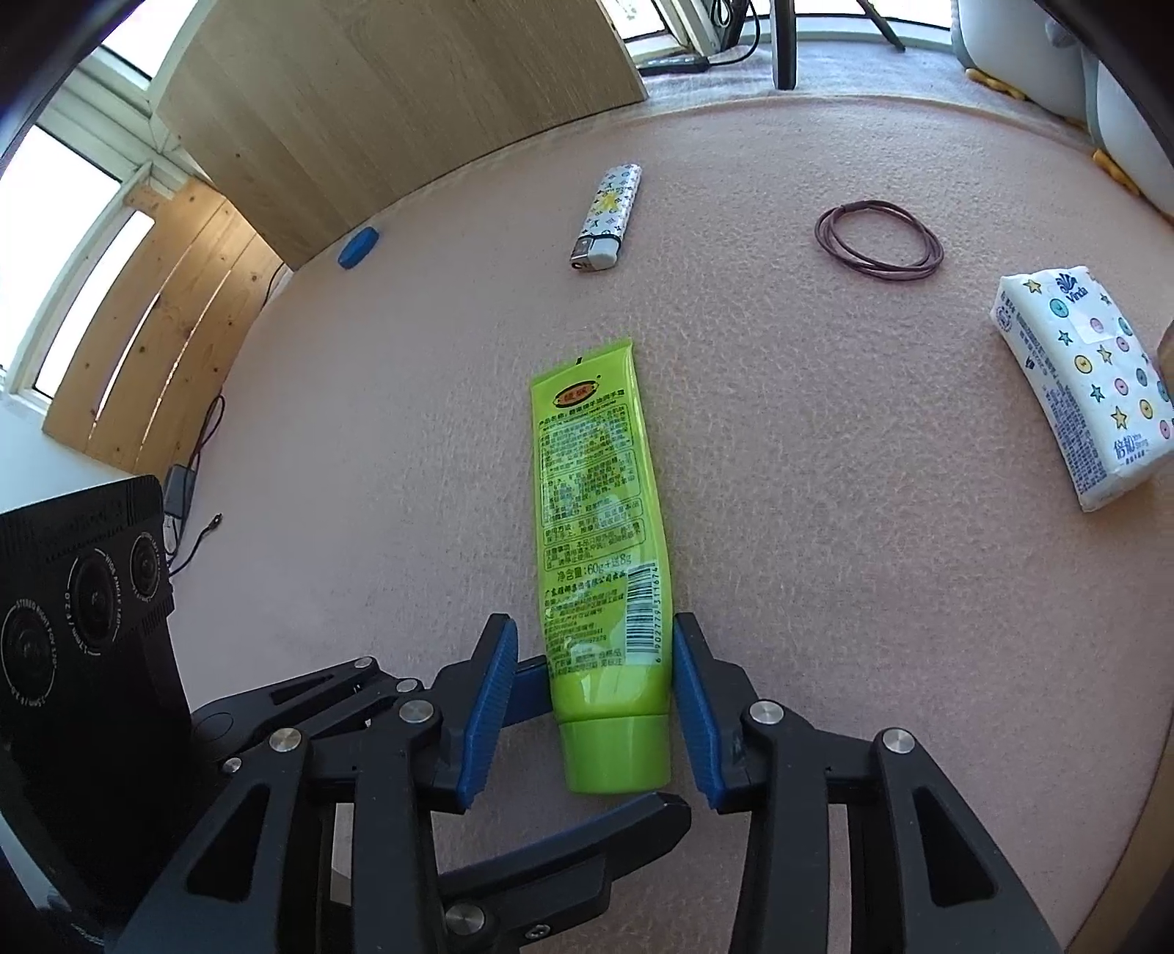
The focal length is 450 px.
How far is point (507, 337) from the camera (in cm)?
20.3
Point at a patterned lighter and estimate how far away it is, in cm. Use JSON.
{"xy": [607, 217], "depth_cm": 18.8}
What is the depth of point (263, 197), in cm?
37.1
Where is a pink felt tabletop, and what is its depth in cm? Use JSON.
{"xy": [844, 588], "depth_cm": 11.0}
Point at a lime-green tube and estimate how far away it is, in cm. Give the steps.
Position in the image: (599, 500)
Edges: (537, 572), (669, 564)
Span in the image = sqrt((669 - 537)^2 + (572 - 564)^2) = 132 px
Actual span ≈ 4.0 cm
Distance from the camera = focal length * actual span / span in the image = 450 * 4.0 / 132 = 13.6 cm
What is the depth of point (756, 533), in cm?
12.6
